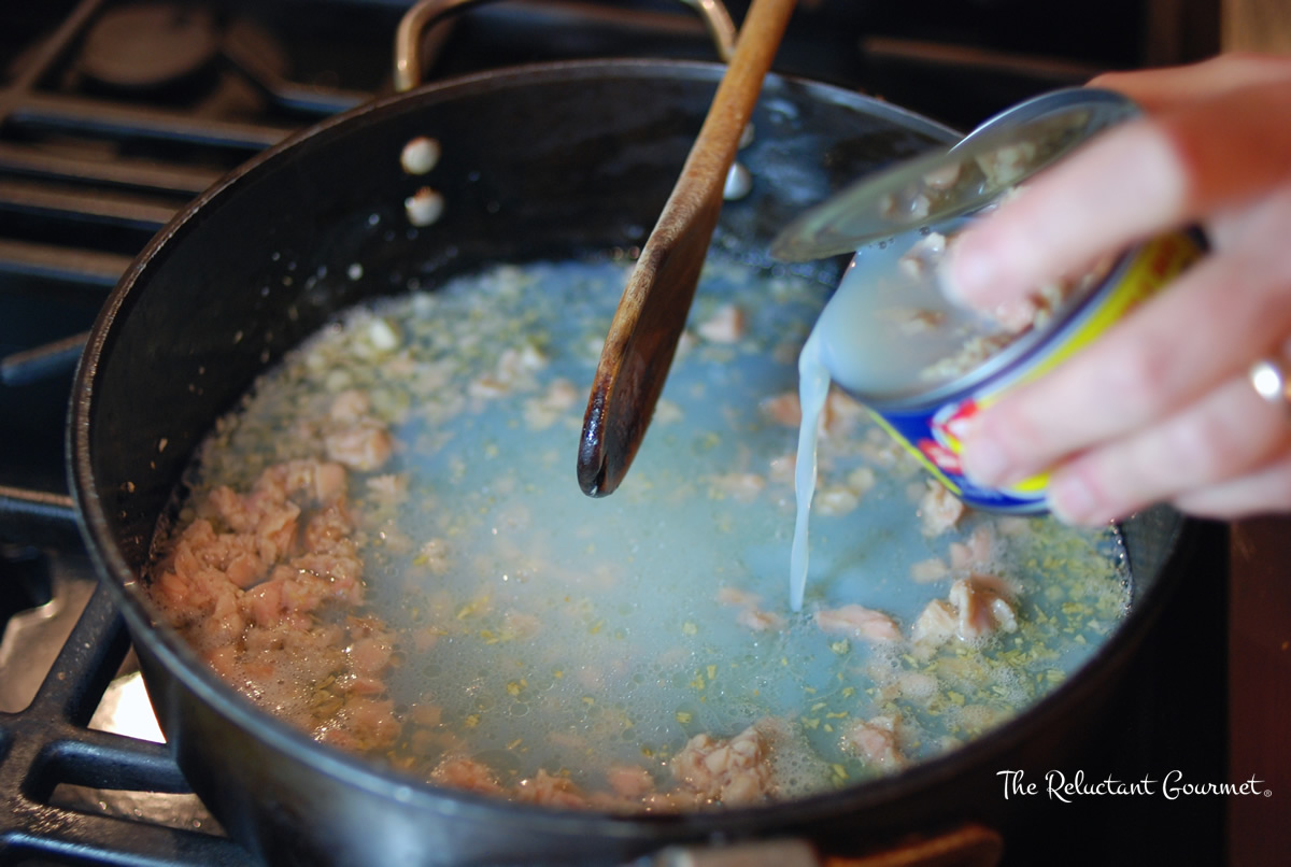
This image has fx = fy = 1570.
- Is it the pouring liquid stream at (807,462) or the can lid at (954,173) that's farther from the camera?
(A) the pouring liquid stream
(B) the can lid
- (A) the pouring liquid stream
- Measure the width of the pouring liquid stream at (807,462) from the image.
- 0.5 centimetres
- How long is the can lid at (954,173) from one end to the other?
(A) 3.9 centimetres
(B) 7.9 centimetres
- (B) 7.9 centimetres
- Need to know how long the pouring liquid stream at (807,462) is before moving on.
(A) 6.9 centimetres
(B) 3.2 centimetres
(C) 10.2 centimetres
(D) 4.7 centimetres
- (A) 6.9 centimetres
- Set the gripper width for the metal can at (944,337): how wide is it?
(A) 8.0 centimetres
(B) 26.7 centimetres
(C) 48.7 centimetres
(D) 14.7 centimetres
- (A) 8.0 centimetres
